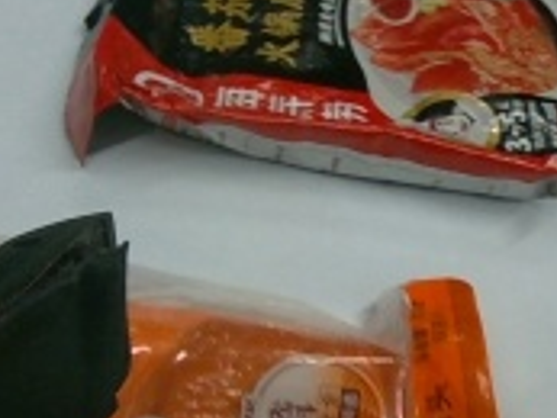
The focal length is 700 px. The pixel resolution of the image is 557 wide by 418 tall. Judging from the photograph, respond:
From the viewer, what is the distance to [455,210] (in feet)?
0.891

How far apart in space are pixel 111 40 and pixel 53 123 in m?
0.039

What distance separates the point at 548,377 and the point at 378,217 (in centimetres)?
8.6

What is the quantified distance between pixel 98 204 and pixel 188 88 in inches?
2.29

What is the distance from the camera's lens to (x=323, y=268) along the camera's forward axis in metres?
0.245

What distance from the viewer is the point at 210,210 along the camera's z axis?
0.257 meters

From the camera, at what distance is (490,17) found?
0.304 metres

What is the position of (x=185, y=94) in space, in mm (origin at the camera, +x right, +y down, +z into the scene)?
(-34, -43, 276)

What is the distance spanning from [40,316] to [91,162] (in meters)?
0.200

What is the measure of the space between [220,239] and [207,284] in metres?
0.020

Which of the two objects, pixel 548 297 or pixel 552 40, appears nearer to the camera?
pixel 548 297

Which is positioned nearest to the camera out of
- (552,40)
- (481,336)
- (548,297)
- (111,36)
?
(481,336)

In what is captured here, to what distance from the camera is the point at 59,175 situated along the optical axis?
0.261 m

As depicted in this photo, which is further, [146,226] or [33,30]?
[33,30]

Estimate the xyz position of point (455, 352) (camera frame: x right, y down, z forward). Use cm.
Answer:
(5.1, 4.1, 19.6)

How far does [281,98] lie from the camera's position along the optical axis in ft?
0.908

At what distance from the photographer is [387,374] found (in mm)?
192

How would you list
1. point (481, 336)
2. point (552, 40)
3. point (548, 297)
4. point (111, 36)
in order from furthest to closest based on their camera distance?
point (552, 40), point (111, 36), point (548, 297), point (481, 336)

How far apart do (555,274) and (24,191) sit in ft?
0.632

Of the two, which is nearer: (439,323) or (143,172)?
(439,323)

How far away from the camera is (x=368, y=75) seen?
0.965 feet

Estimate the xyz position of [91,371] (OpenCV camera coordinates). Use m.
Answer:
(-0.020, 0.018, 0.083)

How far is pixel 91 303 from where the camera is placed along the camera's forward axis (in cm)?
8.2
